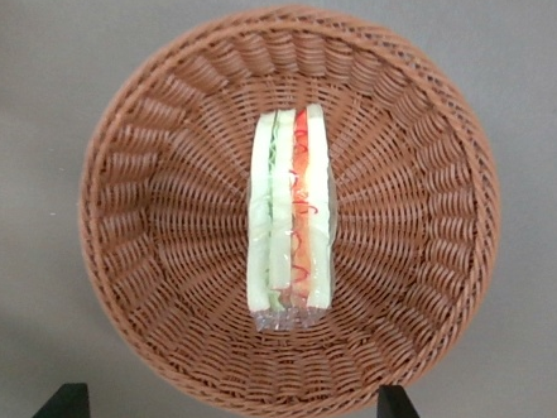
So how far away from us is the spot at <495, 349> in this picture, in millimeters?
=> 404
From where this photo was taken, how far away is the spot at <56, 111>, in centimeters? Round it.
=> 39
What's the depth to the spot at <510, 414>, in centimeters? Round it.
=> 41
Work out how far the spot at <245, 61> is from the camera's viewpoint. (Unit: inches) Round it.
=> 14
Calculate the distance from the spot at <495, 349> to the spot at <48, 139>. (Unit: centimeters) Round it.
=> 41
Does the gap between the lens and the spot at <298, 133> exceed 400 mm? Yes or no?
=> no
